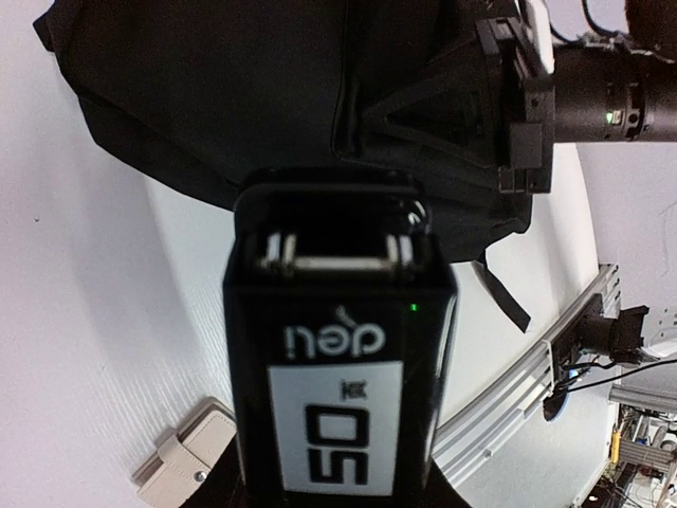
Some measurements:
How far into the scene is the spot at (522, 106), counting from the camera (centimeters)? Round it. 13
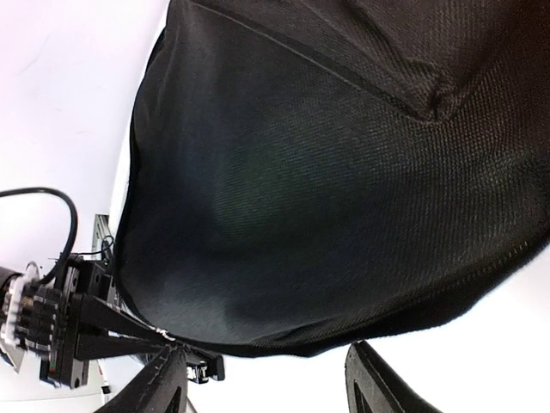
How far into the scene is the spot at (41, 233), counting from the camera (centimeters)? Round it. 63
